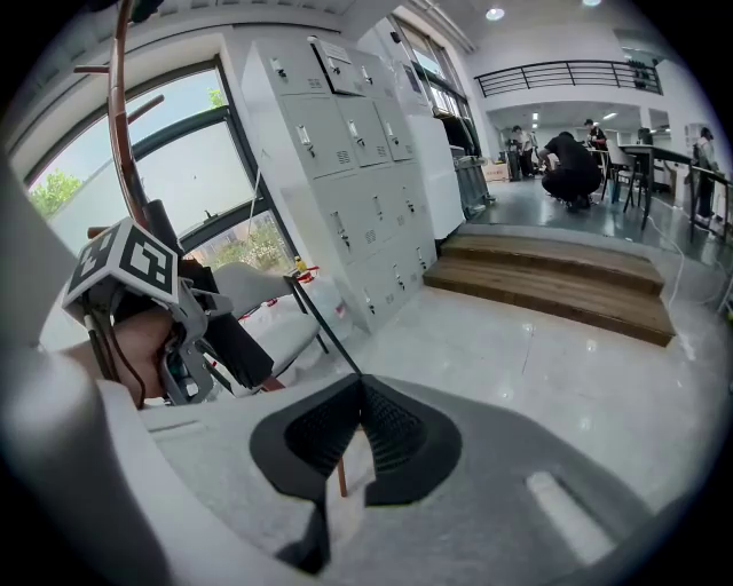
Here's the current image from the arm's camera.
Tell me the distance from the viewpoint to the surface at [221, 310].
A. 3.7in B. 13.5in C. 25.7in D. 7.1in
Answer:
D
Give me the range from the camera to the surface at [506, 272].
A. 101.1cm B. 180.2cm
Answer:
A
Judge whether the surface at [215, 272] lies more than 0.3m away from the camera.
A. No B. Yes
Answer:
B
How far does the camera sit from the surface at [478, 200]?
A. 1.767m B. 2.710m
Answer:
A
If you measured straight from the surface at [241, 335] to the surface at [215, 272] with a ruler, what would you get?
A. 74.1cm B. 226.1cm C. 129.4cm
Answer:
A
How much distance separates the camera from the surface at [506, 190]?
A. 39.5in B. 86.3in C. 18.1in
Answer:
B
